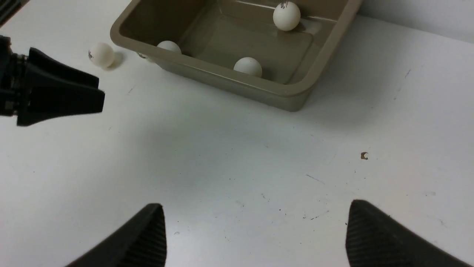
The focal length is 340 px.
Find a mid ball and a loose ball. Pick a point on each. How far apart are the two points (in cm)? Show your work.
Mid ball: at (247, 67), depth ~ 44.7 cm
Loose ball: at (101, 54), depth ~ 55.0 cm
Offset in the image plane ~ 24.1 cm
Depth offset = 55.0 - 44.7 = 10.3 cm
Total distance = sqrt(offset in the image plane**2 + depth offset**2) = sqrt(24.1**2 + 10.3**2) = 26.2 cm
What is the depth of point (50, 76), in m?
0.314
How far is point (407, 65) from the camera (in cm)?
45.0
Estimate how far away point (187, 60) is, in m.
0.410
